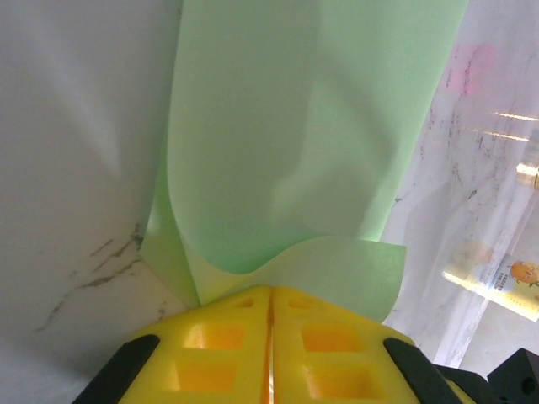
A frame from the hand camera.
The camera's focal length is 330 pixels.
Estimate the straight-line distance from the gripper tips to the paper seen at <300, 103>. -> 56 mm
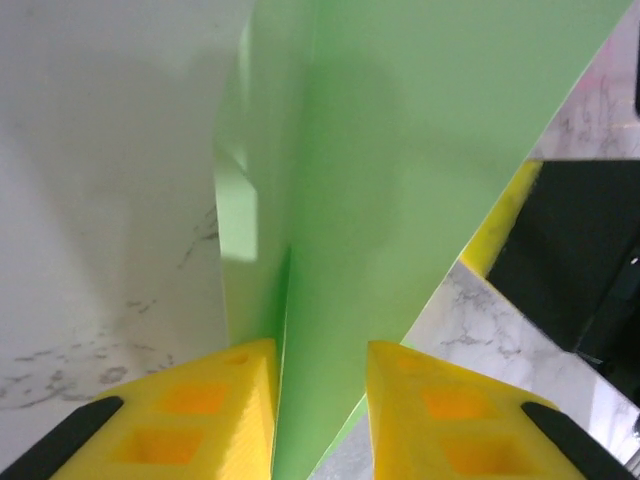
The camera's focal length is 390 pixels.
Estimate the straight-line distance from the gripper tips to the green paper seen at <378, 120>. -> 66 mm
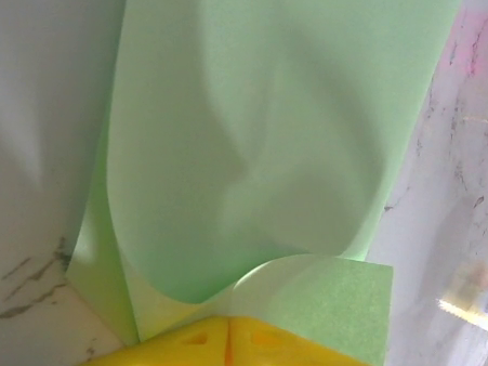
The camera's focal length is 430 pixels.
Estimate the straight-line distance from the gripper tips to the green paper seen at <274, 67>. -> 58 mm
